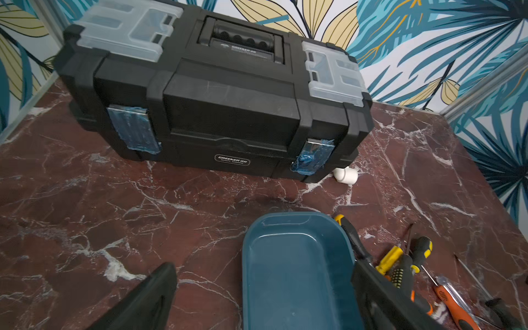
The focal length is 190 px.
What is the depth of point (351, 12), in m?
0.440
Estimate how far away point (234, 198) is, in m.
0.342
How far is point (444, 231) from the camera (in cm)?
41.6
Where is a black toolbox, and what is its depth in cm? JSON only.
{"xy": [193, 91], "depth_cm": 21.5}
